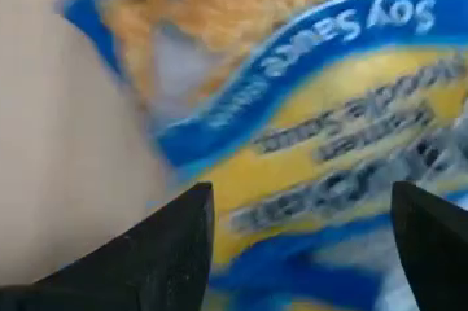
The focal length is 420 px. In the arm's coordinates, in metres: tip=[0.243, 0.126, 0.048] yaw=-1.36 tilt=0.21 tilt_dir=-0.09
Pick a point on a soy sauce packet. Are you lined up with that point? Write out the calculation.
Soy sauce packet: at (342, 109)
Where the gripper would land: (301, 180)
Gap right in the picture ≈ 0.013 m
Gap up in the picture ≈ 0.021 m
Picture right, in the arm's axes = (cos(yaw), sin(yaw)) = (cos(-1.36), sin(-1.36)) = (0.209, -0.978)
Picture up, in the arm's axes = (-sin(yaw), cos(yaw)) = (0.978, 0.209)
Move = gap right · picture right + gap up · picture up = 0.013 · (0.209, -0.978) + 0.021 · (0.978, 0.209) = (0.023, -0.008) m
New position = tip + move = (0.243, 0.126) + (0.023, -0.008) = (0.266, 0.118) m
Length of the move = √(0.023² + (-0.008)²) = 0.024 m
Lined up (within 0.02 m)? 0.024 ≥ 0.02, so no
